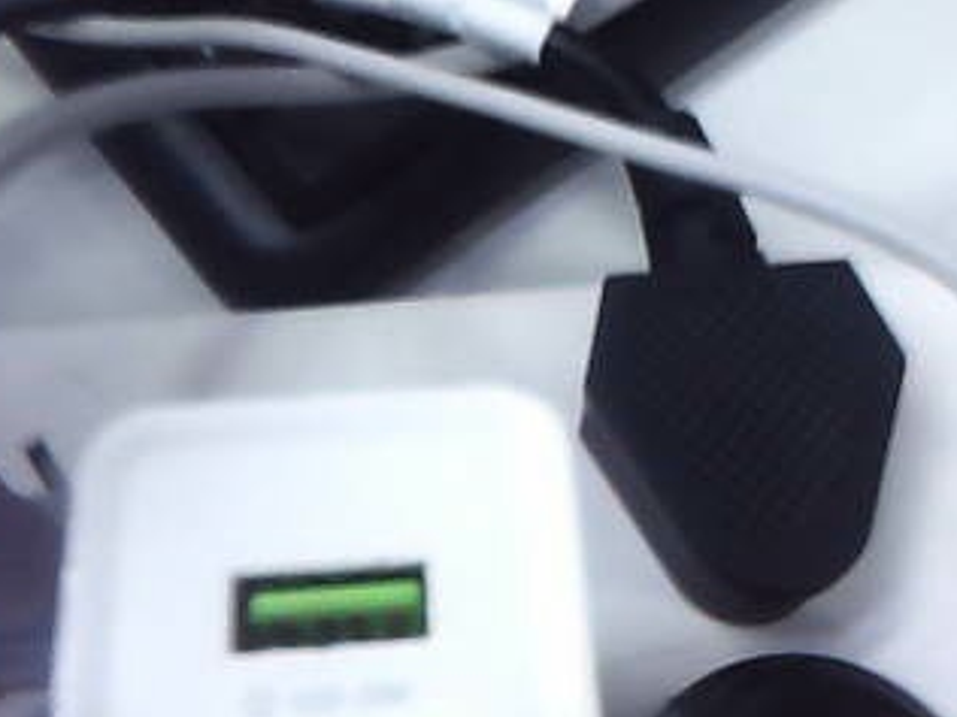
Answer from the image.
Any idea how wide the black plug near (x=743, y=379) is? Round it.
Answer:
About 3 centimetres
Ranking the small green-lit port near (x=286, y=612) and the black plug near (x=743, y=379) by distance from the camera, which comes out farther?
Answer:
The black plug
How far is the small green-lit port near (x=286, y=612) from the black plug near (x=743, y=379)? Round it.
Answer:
About 7 centimetres
